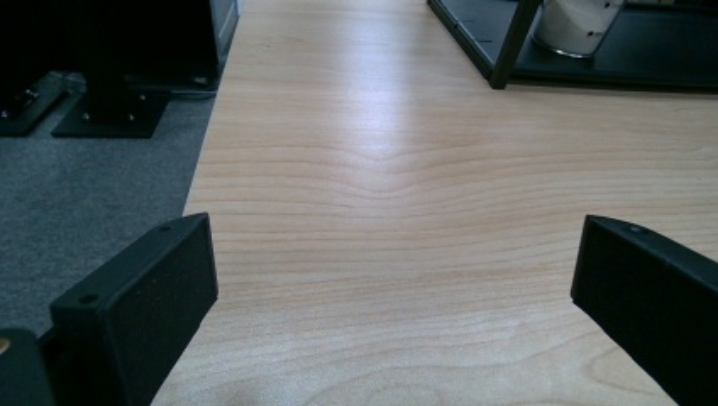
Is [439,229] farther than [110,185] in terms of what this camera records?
No

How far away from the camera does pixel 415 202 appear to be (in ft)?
0.582

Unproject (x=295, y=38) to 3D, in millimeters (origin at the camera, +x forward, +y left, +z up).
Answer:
(305, 53, 137)

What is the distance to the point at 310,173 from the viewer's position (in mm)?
186

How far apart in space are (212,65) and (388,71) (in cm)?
143.0

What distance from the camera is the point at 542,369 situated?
0.125 meters

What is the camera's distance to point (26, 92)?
49.27 inches

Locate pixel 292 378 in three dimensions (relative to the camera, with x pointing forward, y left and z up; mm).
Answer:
(115, 21, -55)

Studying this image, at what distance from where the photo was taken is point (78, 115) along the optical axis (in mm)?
1211

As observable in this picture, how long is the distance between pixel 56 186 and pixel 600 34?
1.247m

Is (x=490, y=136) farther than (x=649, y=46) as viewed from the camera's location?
No

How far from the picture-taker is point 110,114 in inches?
47.83

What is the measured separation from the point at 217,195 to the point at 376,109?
0.117 metres

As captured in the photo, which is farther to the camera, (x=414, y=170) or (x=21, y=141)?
(x=21, y=141)

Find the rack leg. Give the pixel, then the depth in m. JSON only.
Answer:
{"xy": [512, 43], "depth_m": 0.249}

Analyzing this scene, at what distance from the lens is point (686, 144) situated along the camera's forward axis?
0.797 feet

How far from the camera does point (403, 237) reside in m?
0.161

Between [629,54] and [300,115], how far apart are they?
301 millimetres
